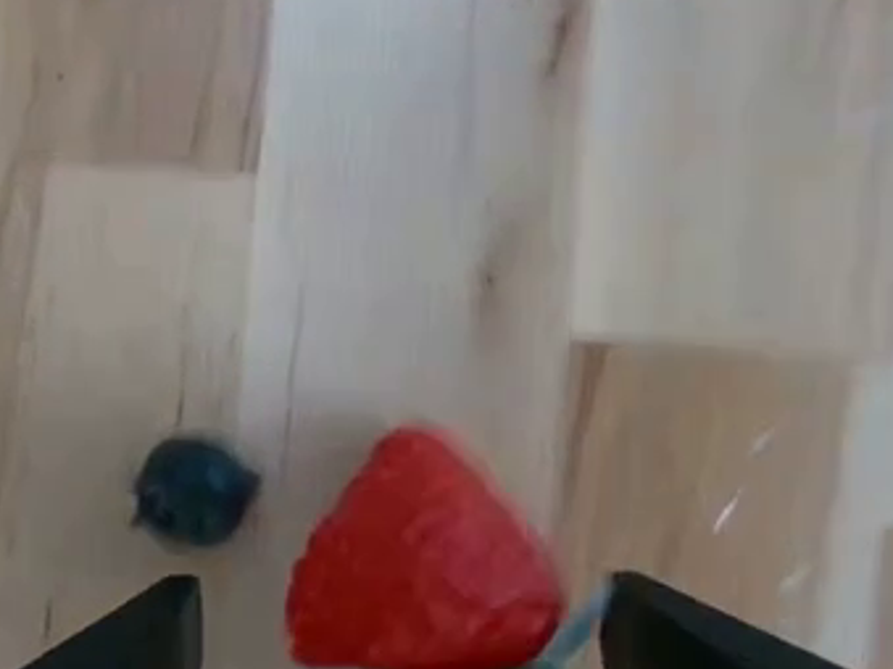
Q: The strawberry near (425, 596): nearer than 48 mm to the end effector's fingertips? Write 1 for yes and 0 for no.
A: 1
